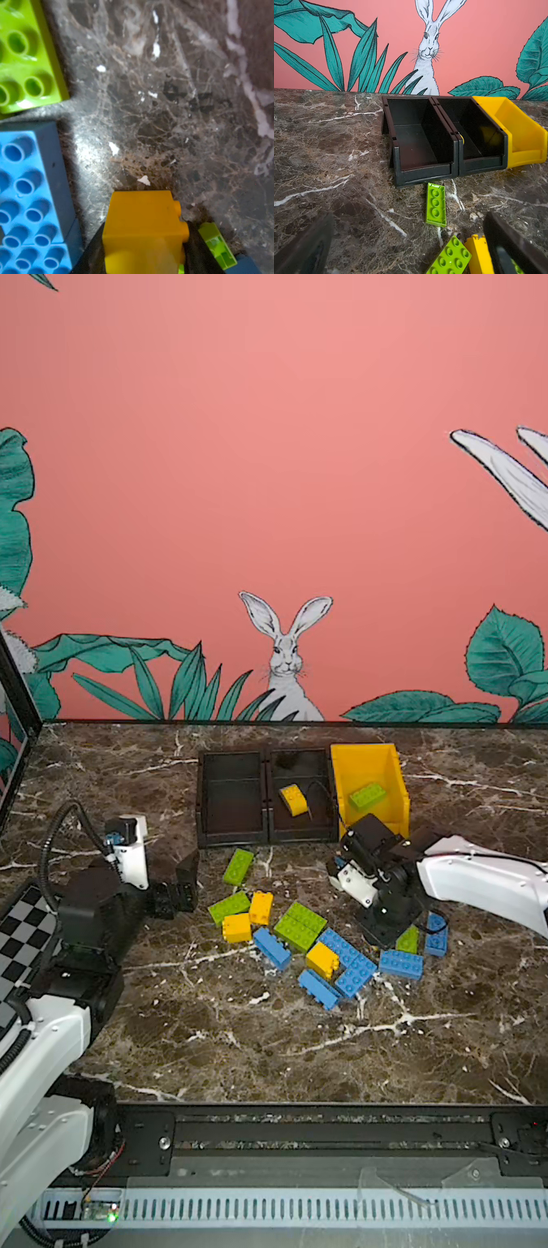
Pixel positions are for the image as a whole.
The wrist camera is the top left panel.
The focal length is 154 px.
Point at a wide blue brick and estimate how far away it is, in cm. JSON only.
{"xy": [22, 180], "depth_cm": 7.4}
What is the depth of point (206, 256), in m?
0.063
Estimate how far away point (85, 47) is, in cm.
7.5
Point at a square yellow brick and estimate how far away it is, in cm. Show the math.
Pixel: (144, 223)
Endpoints: (103, 232), (189, 232)
Apparent size = 189 - 103 = 86 px
Actual size ≈ 4.2 cm
Distance = focal length * actual size / apparent size = 154 * 4.2 / 86 = 7.5 cm
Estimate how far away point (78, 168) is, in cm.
9.6
